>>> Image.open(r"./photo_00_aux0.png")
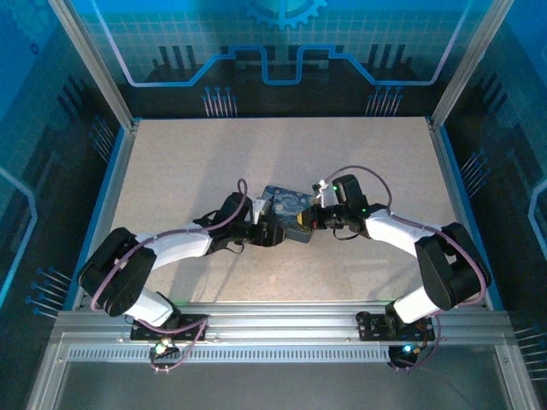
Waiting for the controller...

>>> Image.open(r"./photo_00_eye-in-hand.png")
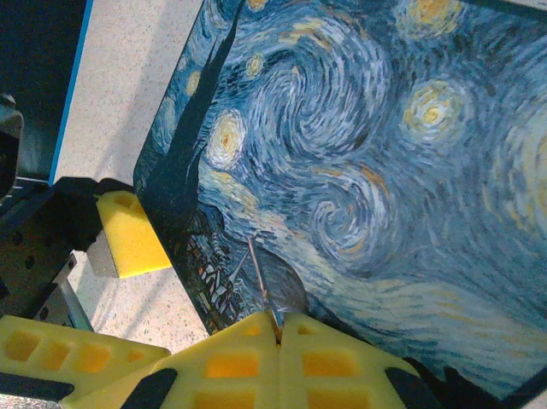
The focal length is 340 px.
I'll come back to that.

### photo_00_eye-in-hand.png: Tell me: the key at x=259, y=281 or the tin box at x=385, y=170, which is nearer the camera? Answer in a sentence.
Comparing how far the key at x=259, y=281 and the tin box at x=385, y=170 are from the camera, the nearer is the tin box.

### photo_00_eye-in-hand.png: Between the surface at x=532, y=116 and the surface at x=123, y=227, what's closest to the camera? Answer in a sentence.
Comparing how far the surface at x=532, y=116 and the surface at x=123, y=227 are from the camera, the nearer is the surface at x=532, y=116.

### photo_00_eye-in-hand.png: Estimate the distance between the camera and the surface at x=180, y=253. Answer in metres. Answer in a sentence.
Measured from the camera, the surface at x=180, y=253 is 0.142 metres away.

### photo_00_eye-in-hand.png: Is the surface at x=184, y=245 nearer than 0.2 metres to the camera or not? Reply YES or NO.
YES

